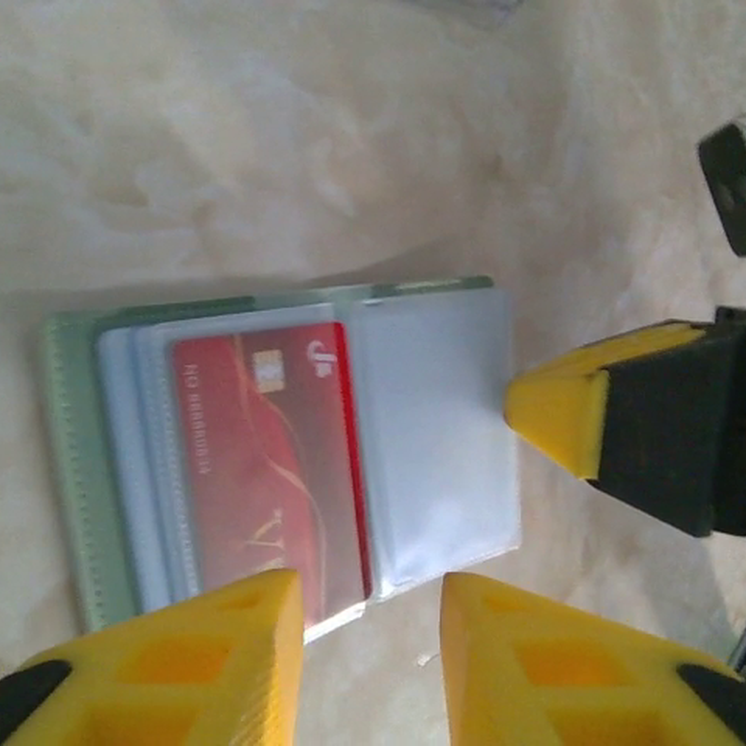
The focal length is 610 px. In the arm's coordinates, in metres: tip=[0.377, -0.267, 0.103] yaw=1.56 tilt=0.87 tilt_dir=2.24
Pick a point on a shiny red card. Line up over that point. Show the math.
Shiny red card: pixel (264, 397)
Spot straight below the gripper: (170, 529)
Error right in the image ≈ 0.025 m
Error up in the image ≈ 0.031 m
Image right, in the arm's axes = (cos(yaw), sin(yaw)) = (cos(1.56), sin(1.56)) = (0.011, 1.000)
Image up, in the arm's axes = (-sin(yaw), cos(yaw)) = (-1.000, 0.011)
Move = error right · image right + error up · image up = 0.025 · (0.011, 1.000) + 0.031 · (-1.000, 0.011) = (-0.031, 0.025) m
Target = tip + move = (0.377, -0.267) + (-0.031, 0.025) = (0.346, -0.242) m
Length of the move = √((-0.031)² + 0.025²) = 0.040 m
Lined up already (within 0.02 m)? 0.040 ≥ 0.02, so no
